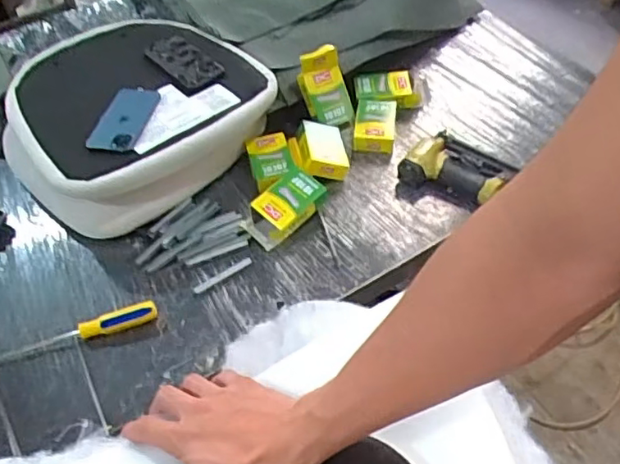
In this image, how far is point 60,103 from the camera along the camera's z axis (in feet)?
3.466

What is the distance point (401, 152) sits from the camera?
3.748ft

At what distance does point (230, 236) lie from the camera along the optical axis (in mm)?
1037

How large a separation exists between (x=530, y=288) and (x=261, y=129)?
3.059 feet

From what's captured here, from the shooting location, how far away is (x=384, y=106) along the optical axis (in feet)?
3.867

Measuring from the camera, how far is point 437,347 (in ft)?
1.064

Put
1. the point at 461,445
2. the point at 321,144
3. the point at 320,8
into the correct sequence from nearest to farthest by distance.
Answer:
the point at 461,445, the point at 321,144, the point at 320,8

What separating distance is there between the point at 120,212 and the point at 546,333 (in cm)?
86.2

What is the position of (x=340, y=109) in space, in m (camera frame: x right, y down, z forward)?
(0.060, -0.238, 1.189)

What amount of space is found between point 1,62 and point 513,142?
111.1cm

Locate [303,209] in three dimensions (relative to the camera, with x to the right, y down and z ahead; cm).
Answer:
(-1.0, -3.8, 103.5)

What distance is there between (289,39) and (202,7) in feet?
0.650

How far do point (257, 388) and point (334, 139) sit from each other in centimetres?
72.8

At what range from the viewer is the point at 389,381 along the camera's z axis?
0.349 metres

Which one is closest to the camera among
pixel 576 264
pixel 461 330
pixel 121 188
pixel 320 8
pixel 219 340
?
pixel 576 264

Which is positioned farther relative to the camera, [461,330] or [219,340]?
[219,340]

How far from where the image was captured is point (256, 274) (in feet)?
3.255

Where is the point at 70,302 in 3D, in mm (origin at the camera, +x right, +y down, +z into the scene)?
(-379, 113, 971)

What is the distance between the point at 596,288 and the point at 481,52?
4.057 feet

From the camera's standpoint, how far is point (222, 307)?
0.953 meters

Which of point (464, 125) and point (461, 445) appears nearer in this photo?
point (461, 445)

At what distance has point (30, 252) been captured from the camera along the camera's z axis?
105.2 centimetres
